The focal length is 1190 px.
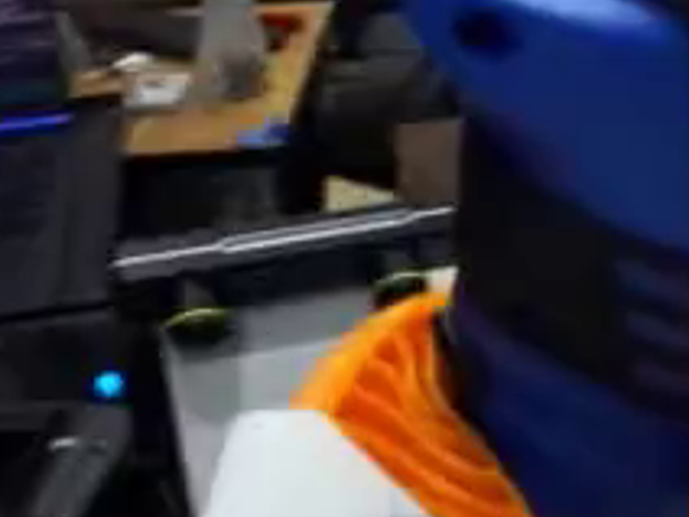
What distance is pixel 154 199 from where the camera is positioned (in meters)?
1.571

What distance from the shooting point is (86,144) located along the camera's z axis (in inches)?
46.66

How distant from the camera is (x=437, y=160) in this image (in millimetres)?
1278

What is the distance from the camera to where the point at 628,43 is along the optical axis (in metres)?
0.149

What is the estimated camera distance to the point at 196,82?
5.424 feet

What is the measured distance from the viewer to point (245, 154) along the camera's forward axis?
4.887 feet

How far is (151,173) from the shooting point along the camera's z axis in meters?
1.516

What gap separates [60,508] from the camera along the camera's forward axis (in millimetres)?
440

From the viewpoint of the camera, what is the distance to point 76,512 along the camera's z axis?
43.8 cm
